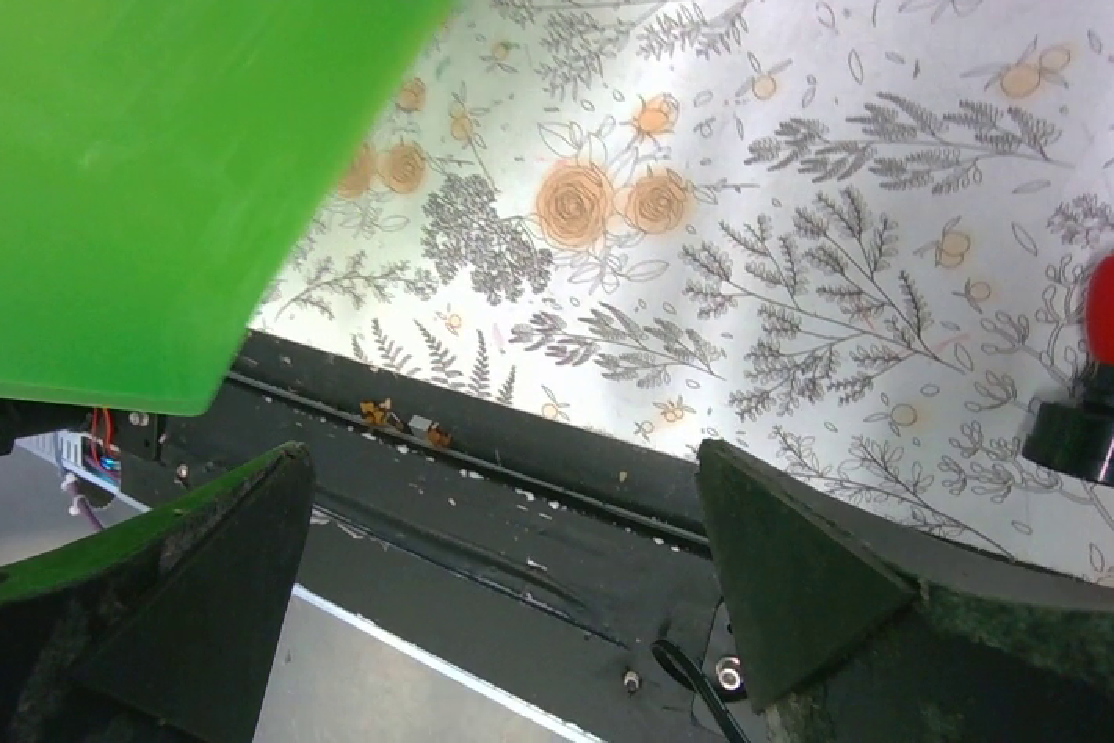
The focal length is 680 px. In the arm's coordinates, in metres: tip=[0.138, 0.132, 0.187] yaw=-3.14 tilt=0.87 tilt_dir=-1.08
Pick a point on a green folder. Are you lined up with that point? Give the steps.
Green folder: at (50, 308)
Spot straight below the gripper: (706, 365)
Error right in the image ≈ -0.174 m
Error up in the image ≈ 0.030 m
Image right, in the arm's axes = (cos(yaw), sin(yaw)) = (cos(-3.14), sin(-3.14)) = (-1.000, -0.002)
Image up, in the arm's axes = (-sin(yaw), cos(yaw)) = (0.002, -1.000)
Move = error right * image right + error up * image up = -0.174 * (-1.000, -0.002) + 0.030 * (0.002, -1.000) = (0.174, -0.030) m
Target = tip + move = (0.138, 0.132) + (0.174, -0.030) = (0.312, 0.102) m
Distance to move = sqrt(0.174^2 + (-0.030)^2) = 0.177 m
Lined up (within 0.02 m)? 0.177 >= 0.02, so no
